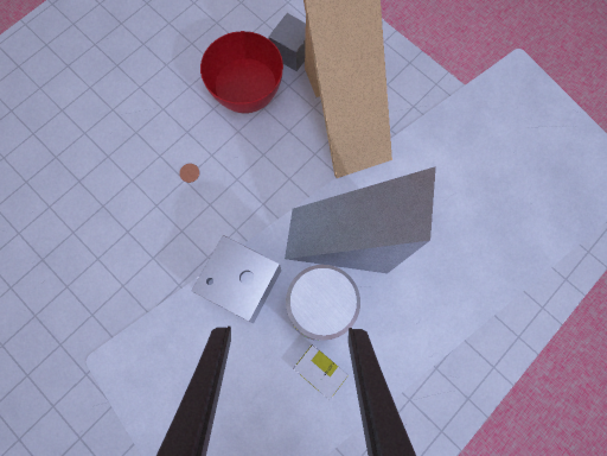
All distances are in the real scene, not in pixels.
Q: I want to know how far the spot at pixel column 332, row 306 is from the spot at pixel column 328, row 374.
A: 12.5 cm.
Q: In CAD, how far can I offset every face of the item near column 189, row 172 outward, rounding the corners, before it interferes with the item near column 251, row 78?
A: 8.1 cm.
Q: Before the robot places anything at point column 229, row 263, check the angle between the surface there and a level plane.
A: 0°.
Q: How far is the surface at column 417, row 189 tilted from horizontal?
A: 56°.
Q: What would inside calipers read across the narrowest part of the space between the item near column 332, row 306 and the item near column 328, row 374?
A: 0.4 cm.
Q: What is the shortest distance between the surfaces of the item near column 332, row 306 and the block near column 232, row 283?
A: 2.5 cm.
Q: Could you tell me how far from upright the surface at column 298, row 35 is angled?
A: 89°.
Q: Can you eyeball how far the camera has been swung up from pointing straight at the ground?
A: 14°.
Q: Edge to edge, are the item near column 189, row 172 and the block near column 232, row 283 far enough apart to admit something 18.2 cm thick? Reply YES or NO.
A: NO.
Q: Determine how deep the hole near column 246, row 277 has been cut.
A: 1.1 cm.
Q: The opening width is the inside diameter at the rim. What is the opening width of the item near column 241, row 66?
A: 9.8 cm.
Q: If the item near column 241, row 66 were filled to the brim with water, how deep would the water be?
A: 4.0 cm.
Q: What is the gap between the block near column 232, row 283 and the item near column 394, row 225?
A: 1.4 cm.
